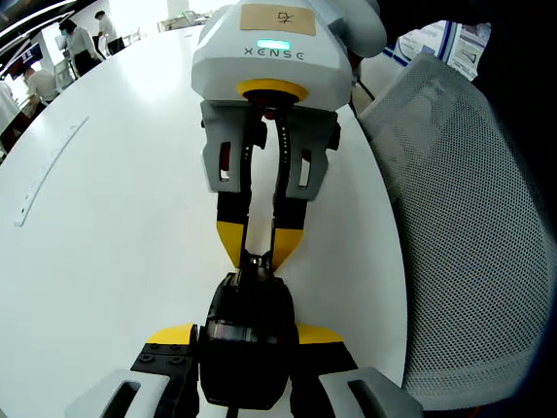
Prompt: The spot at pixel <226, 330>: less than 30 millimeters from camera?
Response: Nope

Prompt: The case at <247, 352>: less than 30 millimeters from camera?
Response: Nope

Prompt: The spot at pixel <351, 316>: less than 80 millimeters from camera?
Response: Nope

